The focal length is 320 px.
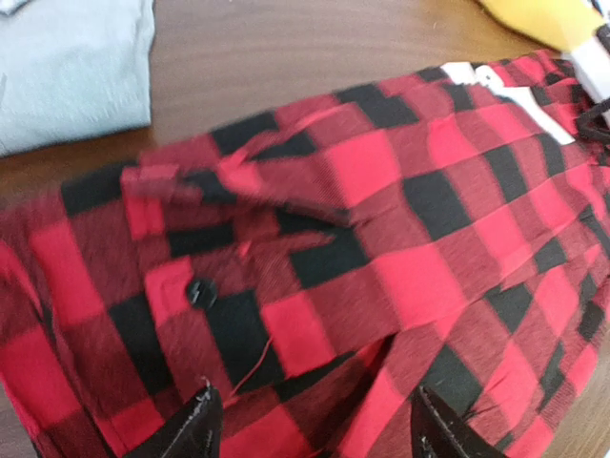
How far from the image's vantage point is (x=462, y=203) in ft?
0.554

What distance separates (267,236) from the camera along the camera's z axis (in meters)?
0.134

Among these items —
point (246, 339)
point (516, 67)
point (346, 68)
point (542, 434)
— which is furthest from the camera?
point (516, 67)

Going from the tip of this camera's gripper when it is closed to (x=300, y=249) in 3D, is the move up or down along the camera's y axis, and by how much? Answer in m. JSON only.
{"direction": "up", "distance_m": 0.048}

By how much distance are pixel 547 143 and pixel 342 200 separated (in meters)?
0.207

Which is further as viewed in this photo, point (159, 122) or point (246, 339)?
point (159, 122)

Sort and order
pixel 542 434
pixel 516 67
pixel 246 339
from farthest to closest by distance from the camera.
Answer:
pixel 516 67, pixel 542 434, pixel 246 339

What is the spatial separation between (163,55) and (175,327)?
167 mm

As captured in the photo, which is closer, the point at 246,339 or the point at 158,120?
the point at 246,339

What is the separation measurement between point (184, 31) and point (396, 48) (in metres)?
0.169

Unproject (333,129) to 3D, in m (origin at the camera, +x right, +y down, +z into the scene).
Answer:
(0.011, -0.058, 0.163)

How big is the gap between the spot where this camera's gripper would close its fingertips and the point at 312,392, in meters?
0.030

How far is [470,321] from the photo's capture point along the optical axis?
0.148 metres

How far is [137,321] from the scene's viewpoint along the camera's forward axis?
4.52 inches

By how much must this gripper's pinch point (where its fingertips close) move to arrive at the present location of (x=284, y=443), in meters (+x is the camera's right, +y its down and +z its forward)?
(-0.013, 0.030, 0.018)

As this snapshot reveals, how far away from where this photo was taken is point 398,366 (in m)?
0.129

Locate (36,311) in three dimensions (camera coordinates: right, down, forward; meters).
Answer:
(-0.122, 0.032, 0.103)

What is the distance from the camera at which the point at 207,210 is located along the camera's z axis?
132mm

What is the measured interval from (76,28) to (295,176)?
0.521 ft

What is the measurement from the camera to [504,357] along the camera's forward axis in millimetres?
147

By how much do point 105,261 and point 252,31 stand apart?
7.09 inches

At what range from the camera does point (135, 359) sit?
0.360 ft

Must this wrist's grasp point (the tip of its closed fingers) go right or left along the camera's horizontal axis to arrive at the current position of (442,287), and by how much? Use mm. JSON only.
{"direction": "right", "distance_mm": 62}

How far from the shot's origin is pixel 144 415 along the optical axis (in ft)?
0.339

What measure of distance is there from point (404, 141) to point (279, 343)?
0.128 meters

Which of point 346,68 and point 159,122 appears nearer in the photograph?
point 159,122

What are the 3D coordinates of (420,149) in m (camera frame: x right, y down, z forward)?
(0.063, -0.052, 0.175)
